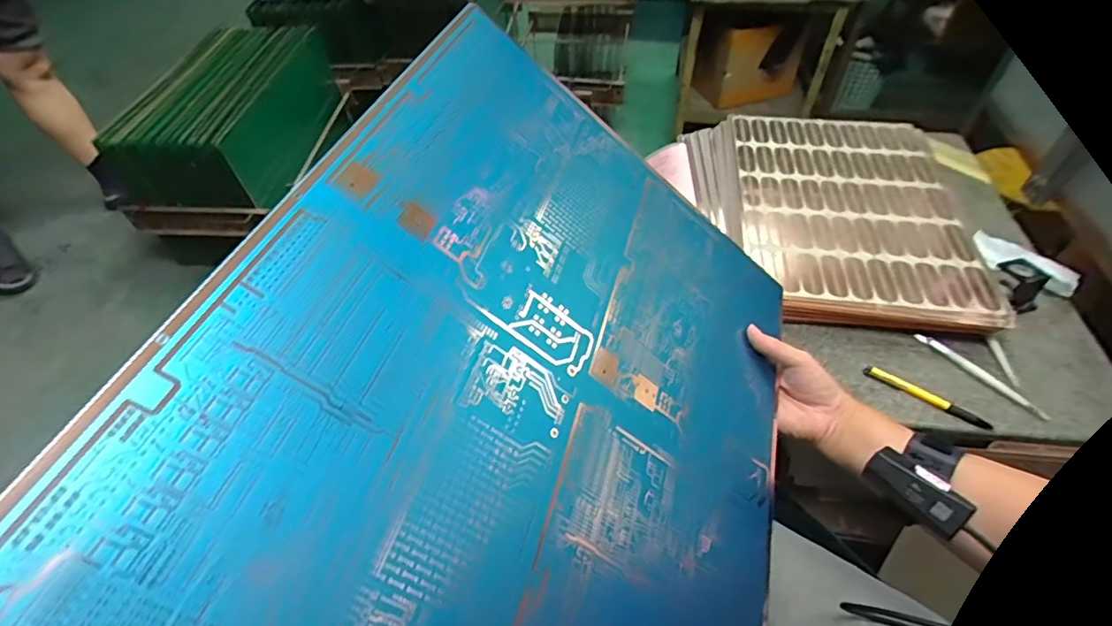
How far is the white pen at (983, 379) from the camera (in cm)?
64.5
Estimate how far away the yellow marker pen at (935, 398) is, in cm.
63.0
